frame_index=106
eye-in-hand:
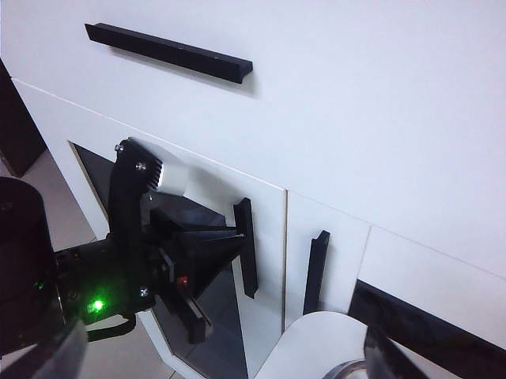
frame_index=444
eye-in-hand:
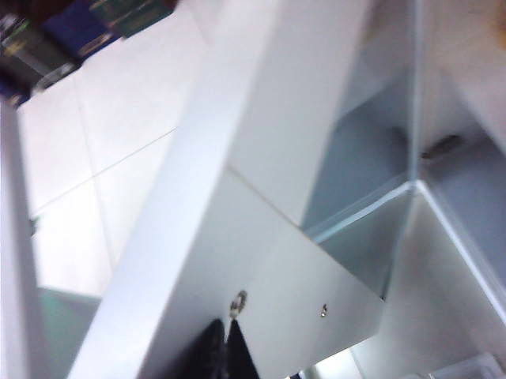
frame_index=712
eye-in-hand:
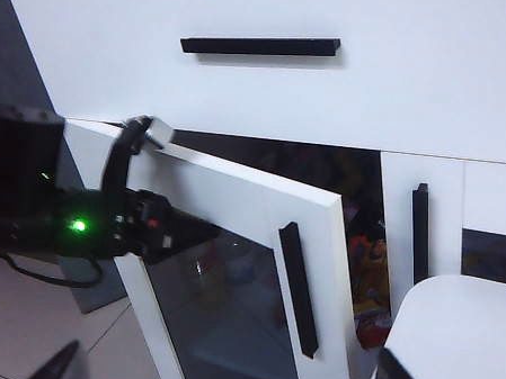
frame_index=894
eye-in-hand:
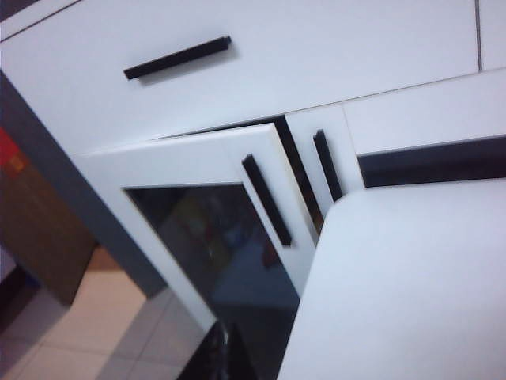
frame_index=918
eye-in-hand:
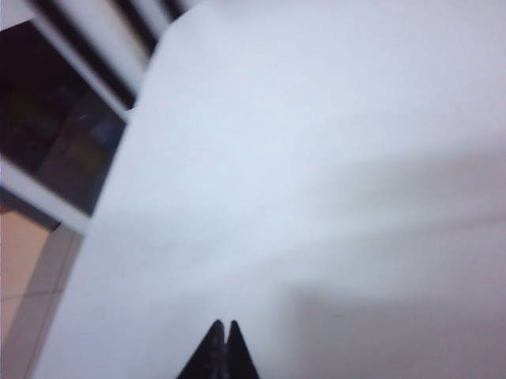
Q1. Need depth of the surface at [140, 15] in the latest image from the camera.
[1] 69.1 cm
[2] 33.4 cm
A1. [2]

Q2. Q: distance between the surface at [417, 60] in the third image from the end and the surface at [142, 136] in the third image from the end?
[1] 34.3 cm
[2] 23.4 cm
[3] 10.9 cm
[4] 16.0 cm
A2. [2]

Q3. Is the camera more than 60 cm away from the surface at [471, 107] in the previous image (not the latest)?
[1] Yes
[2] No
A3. [2]

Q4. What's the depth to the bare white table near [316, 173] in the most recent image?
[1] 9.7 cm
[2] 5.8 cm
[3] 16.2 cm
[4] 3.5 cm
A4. [3]

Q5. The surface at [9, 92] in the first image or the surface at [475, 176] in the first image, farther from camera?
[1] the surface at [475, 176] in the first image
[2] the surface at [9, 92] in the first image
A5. [2]

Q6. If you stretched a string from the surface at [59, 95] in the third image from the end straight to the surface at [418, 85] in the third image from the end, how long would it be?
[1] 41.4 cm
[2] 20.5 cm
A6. [1]

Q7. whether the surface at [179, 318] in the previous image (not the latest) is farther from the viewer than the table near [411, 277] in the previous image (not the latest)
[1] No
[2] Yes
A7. [2]

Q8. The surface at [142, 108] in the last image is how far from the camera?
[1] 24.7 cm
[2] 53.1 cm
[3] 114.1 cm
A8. [1]

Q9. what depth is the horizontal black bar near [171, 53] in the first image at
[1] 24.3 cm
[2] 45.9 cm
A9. [1]

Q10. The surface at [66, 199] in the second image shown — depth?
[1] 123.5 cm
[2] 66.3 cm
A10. [1]

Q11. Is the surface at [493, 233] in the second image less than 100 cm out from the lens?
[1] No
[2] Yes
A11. [2]

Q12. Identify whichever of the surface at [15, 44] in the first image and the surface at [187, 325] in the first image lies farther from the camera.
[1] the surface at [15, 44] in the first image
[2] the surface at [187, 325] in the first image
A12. [1]

